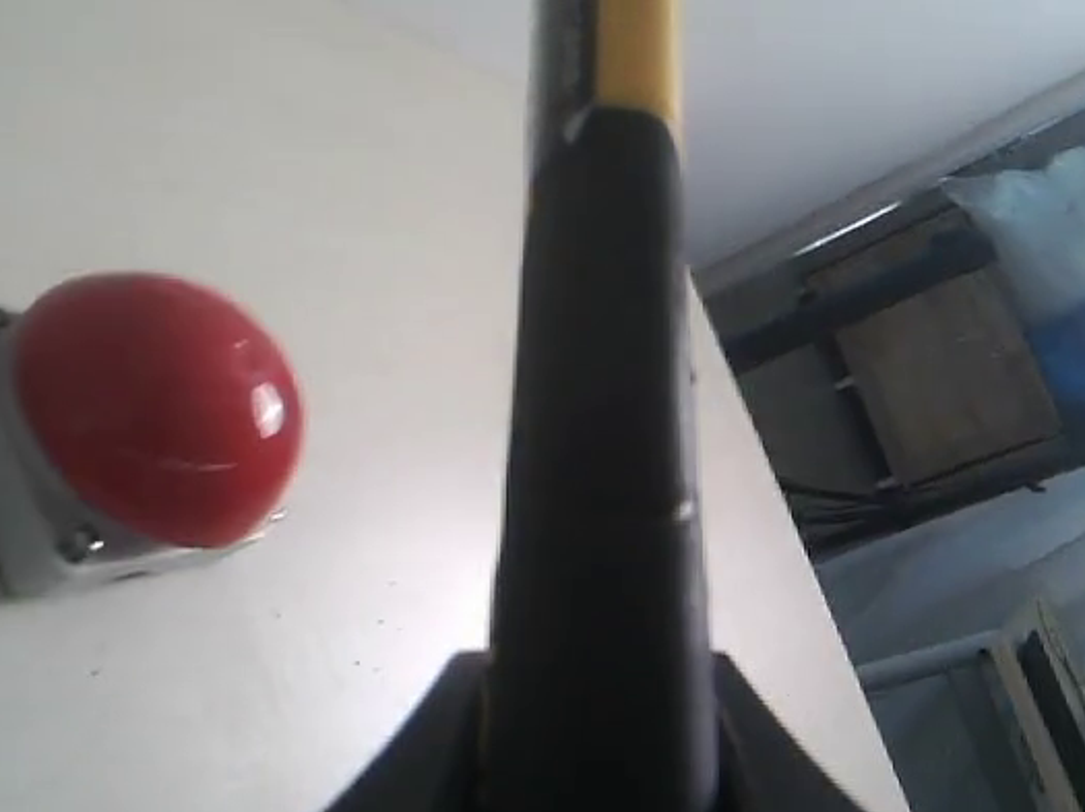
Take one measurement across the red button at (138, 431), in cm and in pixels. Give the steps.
Physical size ≈ 7.1 cm
Edges: (100, 508), (209, 290)
Apparent size = √((209 - 100)² + (508 - 290)²) = 244 px
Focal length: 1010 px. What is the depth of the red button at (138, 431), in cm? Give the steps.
Distance from the camera = focal length · physical size / apparent size = 1010 · 7.1 / 244 = 29.4 cm
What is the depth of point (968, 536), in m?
2.115
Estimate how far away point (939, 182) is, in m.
1.359
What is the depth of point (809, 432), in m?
3.566
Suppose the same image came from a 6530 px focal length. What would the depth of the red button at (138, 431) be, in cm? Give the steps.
Distance from the camera = focal length · physical size / apparent size = 6530 · 7.1 / 244 = 190.0 cm
